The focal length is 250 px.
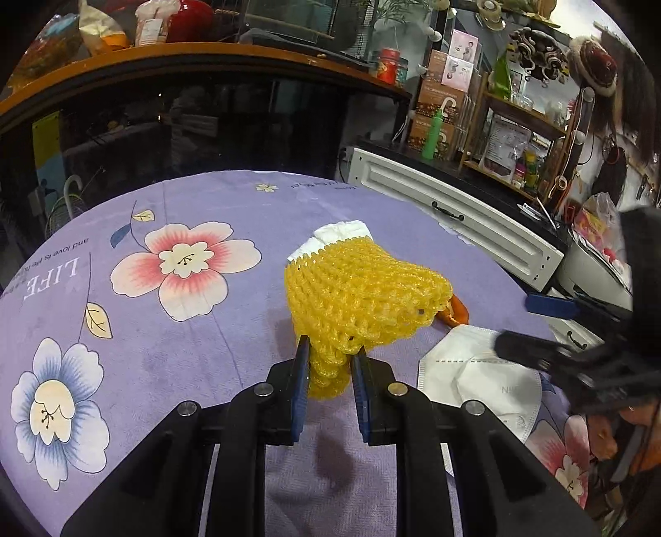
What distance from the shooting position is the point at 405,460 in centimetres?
4.8

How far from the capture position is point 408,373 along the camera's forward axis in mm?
180

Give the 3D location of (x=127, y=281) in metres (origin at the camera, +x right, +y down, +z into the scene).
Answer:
(-0.202, 0.004, 0.192)

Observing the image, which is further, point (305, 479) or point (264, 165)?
point (264, 165)

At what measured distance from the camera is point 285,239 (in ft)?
0.947

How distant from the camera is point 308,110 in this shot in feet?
4.027

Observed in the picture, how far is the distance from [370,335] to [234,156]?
1589mm

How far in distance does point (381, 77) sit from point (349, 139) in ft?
1.698

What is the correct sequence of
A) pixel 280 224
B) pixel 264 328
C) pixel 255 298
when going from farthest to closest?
pixel 280 224 > pixel 255 298 > pixel 264 328

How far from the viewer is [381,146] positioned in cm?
79.5

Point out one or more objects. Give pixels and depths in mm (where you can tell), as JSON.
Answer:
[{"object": "yellow foam net", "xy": [364, 289]}, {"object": "purple flowered tablecloth", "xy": [165, 355], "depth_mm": 152}, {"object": "tissue", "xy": [334, 233], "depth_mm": 280}]

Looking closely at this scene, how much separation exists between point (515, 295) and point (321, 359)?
319 mm

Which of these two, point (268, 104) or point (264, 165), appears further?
point (268, 104)

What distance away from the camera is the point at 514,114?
1.876 feet

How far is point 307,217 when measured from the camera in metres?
0.337

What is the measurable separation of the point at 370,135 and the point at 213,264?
1249 millimetres

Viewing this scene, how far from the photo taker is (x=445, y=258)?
0.319 metres

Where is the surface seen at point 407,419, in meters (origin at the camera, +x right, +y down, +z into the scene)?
(0.022, 0.040, 0.062)
